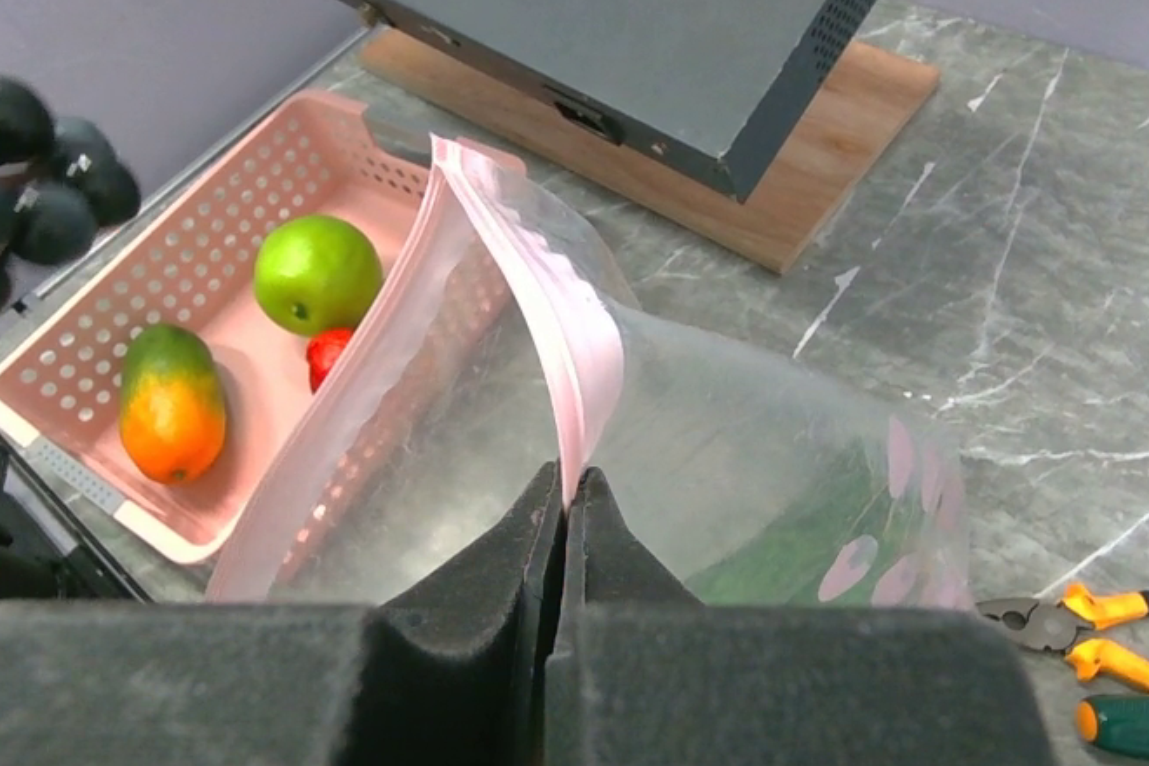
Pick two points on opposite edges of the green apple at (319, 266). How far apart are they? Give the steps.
Physical size ≈ 7.6 cm
Opposite edges: (298, 332), (336, 218)
Apparent size = √((336 - 298)² + (332 - 218)²) = 120 px
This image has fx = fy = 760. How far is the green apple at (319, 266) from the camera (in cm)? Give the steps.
Distance = focal length × physical size / apparent size = 760 × 7.6 / 120 = 48.1 cm
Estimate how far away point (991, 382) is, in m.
0.442
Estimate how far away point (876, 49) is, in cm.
59.0
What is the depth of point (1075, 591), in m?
0.369
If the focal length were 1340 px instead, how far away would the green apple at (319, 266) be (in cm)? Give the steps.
Distance = focal length × physical size / apparent size = 1340 × 7.6 / 120 = 84.9 cm
